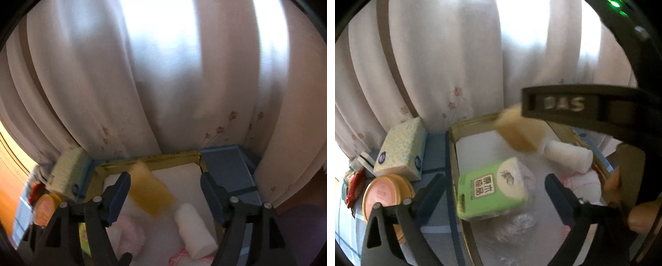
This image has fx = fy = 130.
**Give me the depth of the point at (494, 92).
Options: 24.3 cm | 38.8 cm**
24.3 cm

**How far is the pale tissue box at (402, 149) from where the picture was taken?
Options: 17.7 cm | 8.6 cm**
17.7 cm

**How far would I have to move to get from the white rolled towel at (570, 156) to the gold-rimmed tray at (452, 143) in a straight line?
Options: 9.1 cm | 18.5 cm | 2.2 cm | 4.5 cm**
18.5 cm

